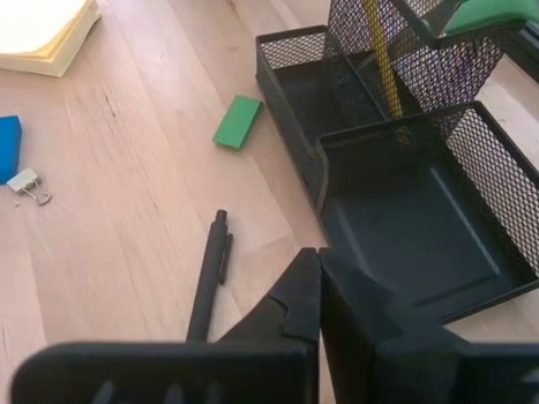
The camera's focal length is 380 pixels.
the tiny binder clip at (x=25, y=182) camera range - 225 millimetres.
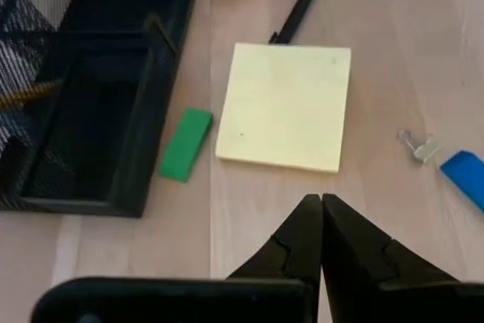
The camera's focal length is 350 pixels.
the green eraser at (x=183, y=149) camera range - 228 millimetres.
